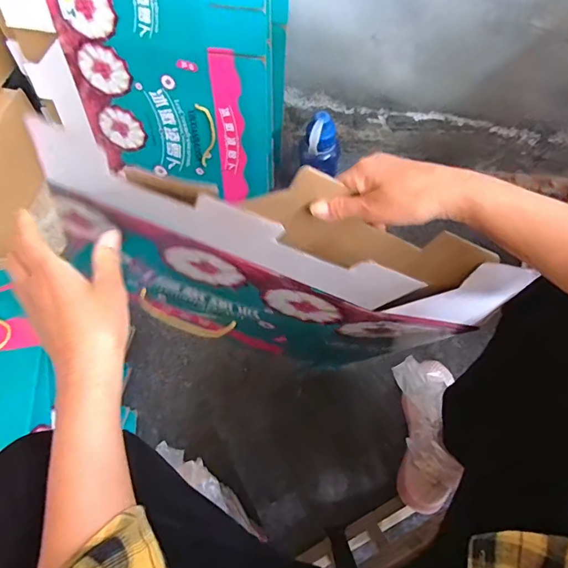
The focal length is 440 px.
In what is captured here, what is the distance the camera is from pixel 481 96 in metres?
0.832

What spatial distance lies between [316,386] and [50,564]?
0.556 meters

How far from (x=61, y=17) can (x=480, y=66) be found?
0.721 meters

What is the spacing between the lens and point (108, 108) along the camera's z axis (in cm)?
85.1

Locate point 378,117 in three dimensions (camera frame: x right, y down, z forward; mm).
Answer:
(198, -348, 915)

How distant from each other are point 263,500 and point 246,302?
0.358 metres

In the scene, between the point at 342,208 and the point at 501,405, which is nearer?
the point at 342,208

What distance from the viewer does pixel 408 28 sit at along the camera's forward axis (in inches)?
28.84

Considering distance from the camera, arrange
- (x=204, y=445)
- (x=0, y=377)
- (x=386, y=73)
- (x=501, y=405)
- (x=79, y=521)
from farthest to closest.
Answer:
(x=386, y=73) → (x=204, y=445) → (x=0, y=377) → (x=501, y=405) → (x=79, y=521)

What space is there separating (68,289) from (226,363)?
1.714 feet

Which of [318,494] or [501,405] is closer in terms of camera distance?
[501,405]

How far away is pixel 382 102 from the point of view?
0.883m

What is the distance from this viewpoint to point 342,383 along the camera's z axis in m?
0.790

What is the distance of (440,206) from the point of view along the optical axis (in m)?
0.332

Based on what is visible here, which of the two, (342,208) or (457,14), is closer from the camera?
(342,208)

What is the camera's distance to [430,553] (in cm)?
48.9

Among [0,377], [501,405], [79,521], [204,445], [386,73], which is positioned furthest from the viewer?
[386,73]

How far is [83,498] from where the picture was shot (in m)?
0.275

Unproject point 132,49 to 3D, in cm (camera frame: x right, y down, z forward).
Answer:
(-25.6, -39.6, 74.2)

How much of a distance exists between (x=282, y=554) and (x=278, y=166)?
771mm

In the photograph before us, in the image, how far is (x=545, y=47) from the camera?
733 millimetres

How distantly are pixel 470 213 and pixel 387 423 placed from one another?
54.3cm

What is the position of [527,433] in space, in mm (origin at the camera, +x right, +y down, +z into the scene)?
(274, 168, 493)
